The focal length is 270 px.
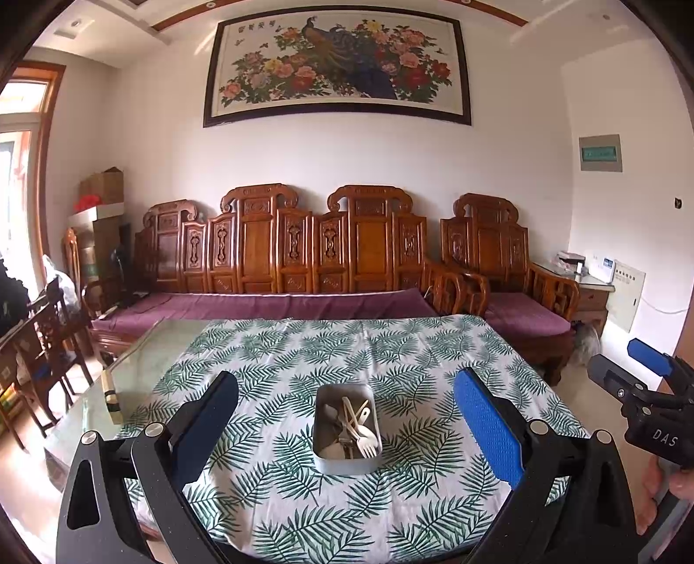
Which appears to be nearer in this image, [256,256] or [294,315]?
[294,315]

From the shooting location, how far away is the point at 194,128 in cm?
146.1

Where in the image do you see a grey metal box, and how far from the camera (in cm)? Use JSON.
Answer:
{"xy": [346, 462], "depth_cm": 37.6}

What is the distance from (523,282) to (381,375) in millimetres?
1525

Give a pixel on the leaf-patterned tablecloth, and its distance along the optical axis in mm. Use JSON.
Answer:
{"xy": [391, 357], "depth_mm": 770}

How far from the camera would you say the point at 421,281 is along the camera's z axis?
163.2 cm

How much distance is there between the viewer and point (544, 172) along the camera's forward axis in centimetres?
155.5

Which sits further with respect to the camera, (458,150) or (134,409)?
(458,150)

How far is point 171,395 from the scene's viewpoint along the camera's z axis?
0.548 m

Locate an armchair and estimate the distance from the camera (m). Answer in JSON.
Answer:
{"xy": [500, 269], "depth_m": 1.638}

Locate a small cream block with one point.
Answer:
(111,397)

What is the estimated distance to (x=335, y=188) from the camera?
5.324 ft

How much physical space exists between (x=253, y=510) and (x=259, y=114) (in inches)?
75.51

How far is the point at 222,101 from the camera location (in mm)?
1405

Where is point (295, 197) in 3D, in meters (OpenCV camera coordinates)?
(-0.319, -0.528, 1.598)

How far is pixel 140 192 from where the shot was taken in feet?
5.104

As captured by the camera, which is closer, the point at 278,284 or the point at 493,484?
the point at 493,484

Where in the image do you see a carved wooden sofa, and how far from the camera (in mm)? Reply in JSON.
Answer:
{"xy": [276, 265], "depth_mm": 1626}

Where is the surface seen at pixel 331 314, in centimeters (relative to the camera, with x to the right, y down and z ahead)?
(-7.8, 16.1, 132.3)

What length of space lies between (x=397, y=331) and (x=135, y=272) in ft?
6.297

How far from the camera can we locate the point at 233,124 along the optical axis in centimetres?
147.8

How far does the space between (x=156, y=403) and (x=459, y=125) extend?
210.4cm
